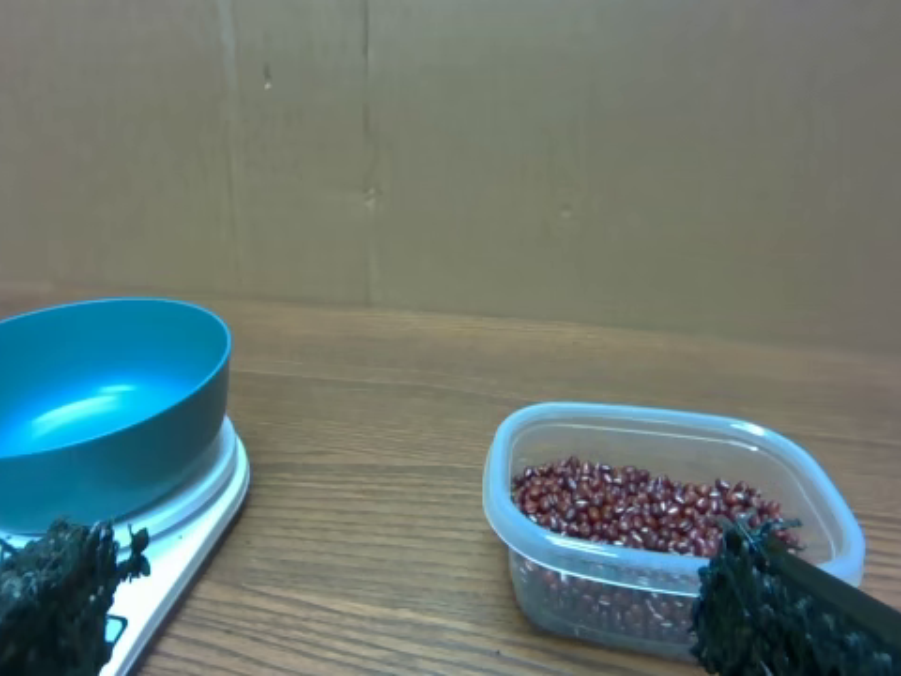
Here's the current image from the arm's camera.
### What is the lateral distance, with direction, from the gripper tips to the blue bowl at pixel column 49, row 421 (inches)? Roughly is fine.
left 9 in

### camera to the blue bowl distance pls
I need it in inches. Roughly is fine.
15 in

